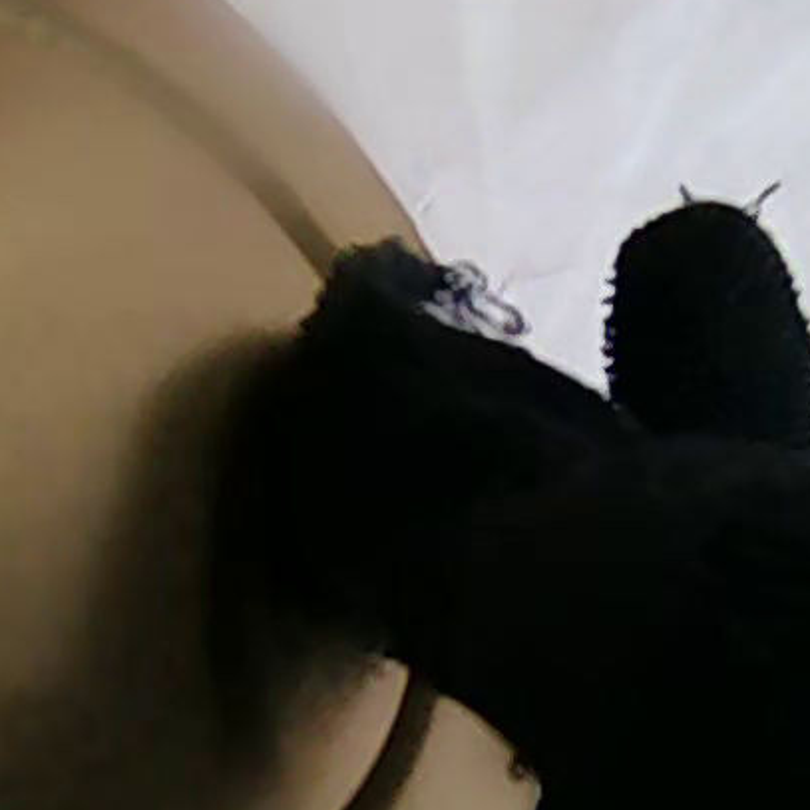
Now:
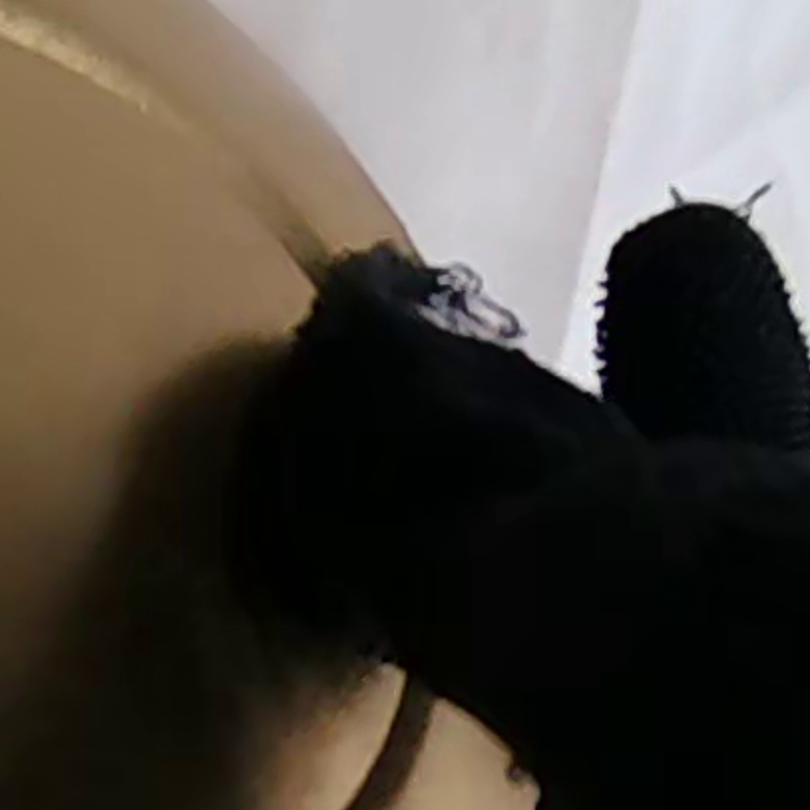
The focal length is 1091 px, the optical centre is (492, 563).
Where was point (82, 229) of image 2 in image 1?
moved
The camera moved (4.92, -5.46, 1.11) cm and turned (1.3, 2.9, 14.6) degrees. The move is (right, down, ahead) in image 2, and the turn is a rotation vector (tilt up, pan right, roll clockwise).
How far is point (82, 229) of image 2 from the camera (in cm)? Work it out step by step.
Same point in image 1: it moved, so can't triangulate
Depth ≈ 8.6 cm
